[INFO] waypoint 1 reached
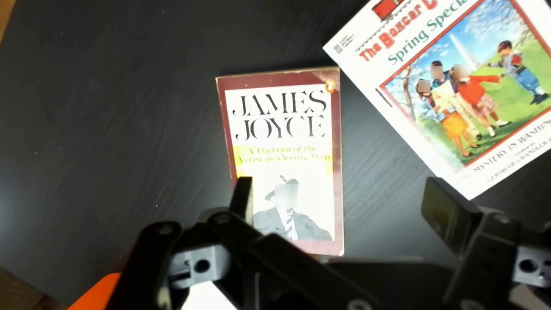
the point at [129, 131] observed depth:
310 mm
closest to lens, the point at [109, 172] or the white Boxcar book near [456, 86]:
the white Boxcar book near [456, 86]
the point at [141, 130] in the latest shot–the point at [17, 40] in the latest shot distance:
132 mm
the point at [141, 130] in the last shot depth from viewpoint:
308 mm
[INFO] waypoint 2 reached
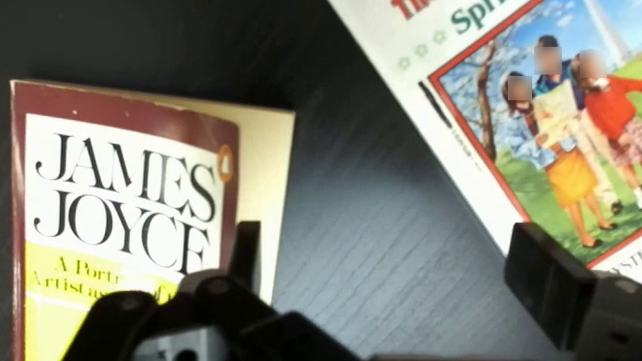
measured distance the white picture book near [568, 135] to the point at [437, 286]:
82 mm
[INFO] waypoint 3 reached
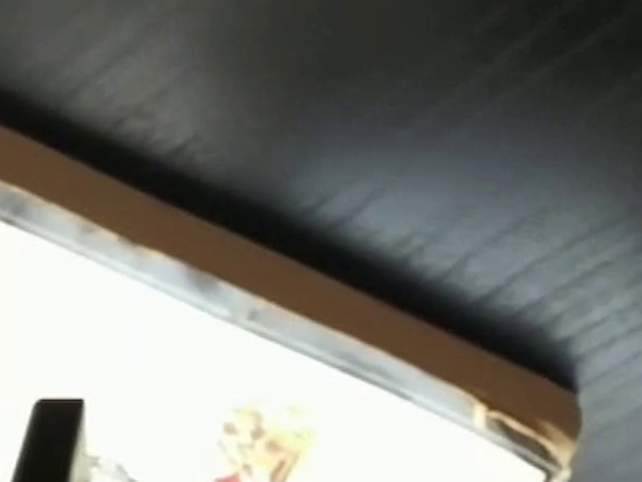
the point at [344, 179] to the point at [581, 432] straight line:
59 mm
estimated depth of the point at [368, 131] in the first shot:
287 mm
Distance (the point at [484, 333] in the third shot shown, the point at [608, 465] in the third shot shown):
32 mm
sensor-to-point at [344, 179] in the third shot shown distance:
193 mm
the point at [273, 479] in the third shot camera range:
195 mm
